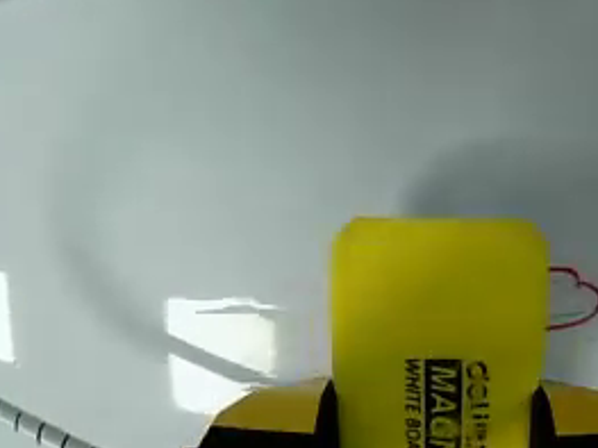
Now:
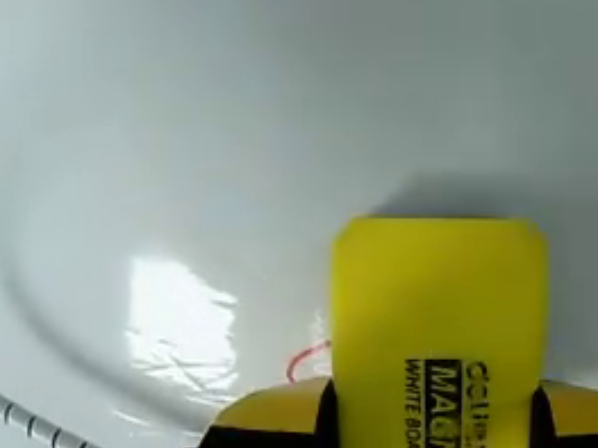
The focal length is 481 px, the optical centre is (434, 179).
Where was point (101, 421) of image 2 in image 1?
hidden
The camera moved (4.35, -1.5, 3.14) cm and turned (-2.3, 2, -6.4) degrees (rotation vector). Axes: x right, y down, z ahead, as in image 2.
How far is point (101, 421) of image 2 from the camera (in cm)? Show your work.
Same point in image 1: hidden, so can't triangulate
Depth by eye: about 12.2 cm
